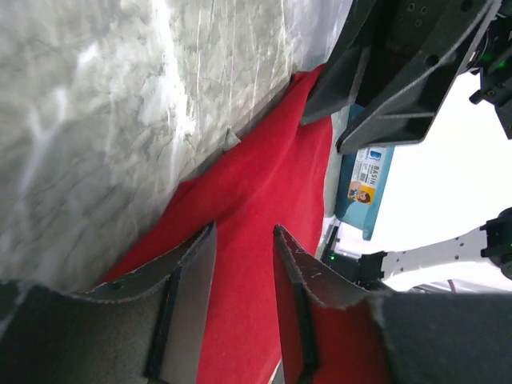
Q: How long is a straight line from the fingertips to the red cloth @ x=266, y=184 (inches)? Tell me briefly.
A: Roughly 2.0 in.
